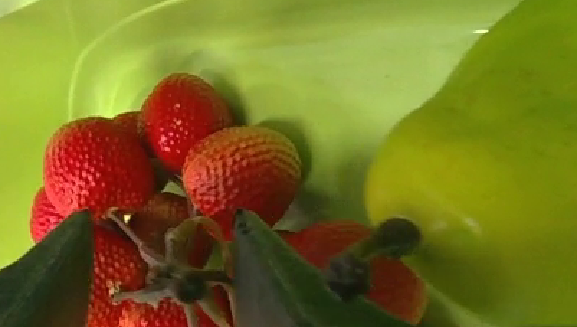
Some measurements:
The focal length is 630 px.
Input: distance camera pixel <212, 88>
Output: 22.2cm
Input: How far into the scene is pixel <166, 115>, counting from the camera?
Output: 20.8cm
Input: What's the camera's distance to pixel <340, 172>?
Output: 20.6cm
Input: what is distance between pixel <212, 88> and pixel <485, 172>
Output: 15.0cm
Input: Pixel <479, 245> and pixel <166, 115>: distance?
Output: 14.2cm
